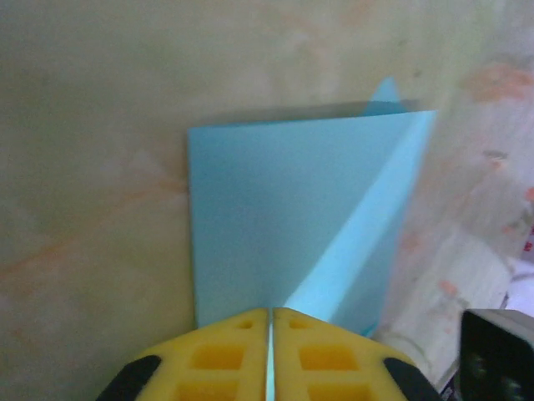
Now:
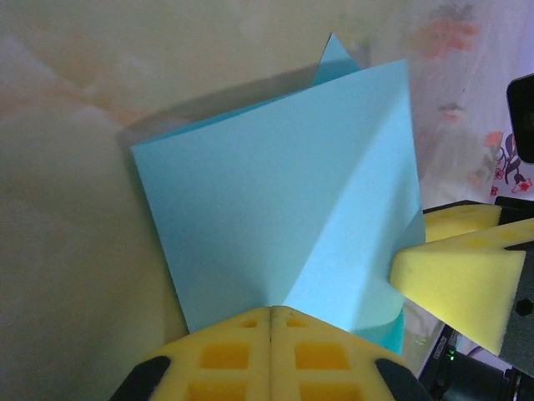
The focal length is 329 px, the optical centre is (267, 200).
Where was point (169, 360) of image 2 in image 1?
on the gripper
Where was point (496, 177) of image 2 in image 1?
[532, 233]
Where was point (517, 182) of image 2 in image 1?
out of view
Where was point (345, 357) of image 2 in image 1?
on the gripper
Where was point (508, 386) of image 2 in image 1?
out of view
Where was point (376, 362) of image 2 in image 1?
on the gripper
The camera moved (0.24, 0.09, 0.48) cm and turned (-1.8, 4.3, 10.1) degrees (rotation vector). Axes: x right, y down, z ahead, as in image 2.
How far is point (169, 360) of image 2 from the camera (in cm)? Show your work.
In image 1: it moves with the camera, so can't triangulate
Depth by eye: about 6.3 cm
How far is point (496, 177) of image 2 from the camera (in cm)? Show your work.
In image 1: (532, 233)
Lens distortion: small
Without the rotation = (532, 233) rotated by (1.8, -4.3, -10.1) degrees = (494, 179)
Shift in x = 494 - 496 = -2 px, too small to triangulate
Depth by eye: about 58.3 cm
